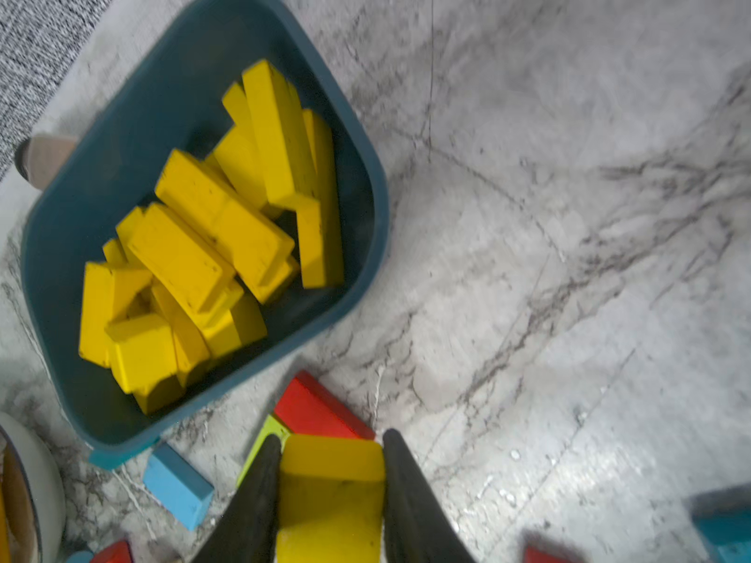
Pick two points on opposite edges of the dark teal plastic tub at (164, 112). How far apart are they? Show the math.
True span: about 16.4 cm
Edges: (108, 106), (275, 361)
Apparent span = sqrt((275 - 108)^2 + (361 - 106)^2) = 305 px
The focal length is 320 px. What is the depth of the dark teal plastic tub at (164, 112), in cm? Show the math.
Depth = focal length * true span / apparent span = 320 * 16.4 / 305 = 17.2 cm
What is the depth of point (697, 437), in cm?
14.2
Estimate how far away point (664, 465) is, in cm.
14.6
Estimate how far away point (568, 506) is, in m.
0.160
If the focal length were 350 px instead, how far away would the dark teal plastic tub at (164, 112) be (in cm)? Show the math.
Depth = focal length * true span / apparent span = 350 * 16.4 / 305 = 18.8 cm
